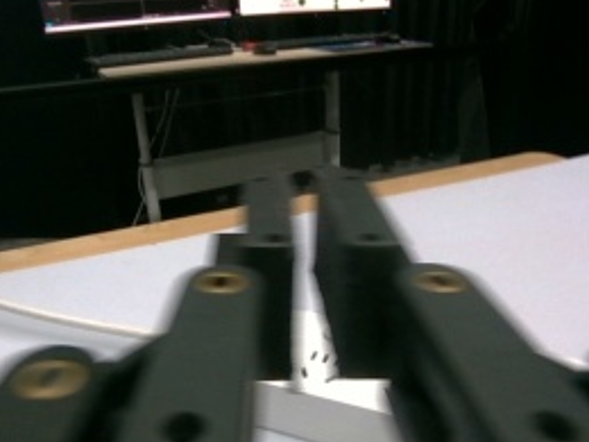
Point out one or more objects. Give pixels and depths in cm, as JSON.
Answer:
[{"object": "strip", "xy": [327, 406], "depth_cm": 23.0}]

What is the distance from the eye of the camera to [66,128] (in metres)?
1.953

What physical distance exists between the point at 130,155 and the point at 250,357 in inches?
83.33

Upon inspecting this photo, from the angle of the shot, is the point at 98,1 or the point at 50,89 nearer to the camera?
the point at 50,89

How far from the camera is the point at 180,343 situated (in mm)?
63

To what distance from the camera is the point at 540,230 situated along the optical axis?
1.534 ft

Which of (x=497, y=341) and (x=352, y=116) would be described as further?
(x=352, y=116)

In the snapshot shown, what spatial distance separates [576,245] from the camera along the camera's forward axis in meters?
0.437

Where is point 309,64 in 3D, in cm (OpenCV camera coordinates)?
(3.3, -37.6, 119.1)

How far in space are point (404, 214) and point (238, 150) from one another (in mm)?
1540

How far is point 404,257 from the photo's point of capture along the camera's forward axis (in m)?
0.085

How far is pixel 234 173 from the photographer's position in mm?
2012

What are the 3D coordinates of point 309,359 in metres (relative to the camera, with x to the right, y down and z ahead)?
(0.007, 0.072, 0.254)

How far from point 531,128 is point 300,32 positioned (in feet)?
3.245

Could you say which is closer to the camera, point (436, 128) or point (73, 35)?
point (73, 35)

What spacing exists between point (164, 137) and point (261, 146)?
1.818ft

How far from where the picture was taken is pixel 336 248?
0.288ft

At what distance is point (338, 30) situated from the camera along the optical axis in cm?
203.8
